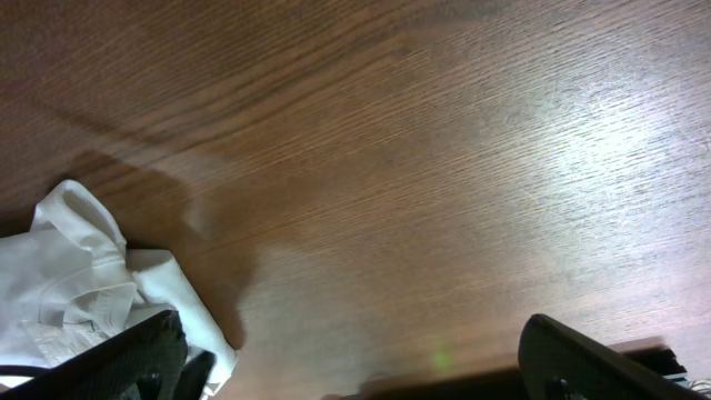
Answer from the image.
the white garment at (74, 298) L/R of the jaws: left
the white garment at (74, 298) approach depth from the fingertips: 0.12 m
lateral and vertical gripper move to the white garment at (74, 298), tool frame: left: 0.19 m / down: 0.09 m
